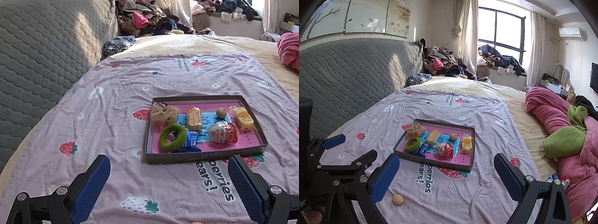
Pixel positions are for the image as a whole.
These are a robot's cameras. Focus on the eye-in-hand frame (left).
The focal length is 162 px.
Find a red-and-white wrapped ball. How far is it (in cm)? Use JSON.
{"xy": [223, 132], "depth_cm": 37.1}
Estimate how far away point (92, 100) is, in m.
0.581
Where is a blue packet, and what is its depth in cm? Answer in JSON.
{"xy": [191, 141], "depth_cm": 38.1}
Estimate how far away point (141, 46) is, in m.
1.271
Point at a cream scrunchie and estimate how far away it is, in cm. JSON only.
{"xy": [163, 112], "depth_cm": 42.1}
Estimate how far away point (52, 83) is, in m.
0.619
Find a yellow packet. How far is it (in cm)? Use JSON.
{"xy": [244, 118], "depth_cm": 43.2}
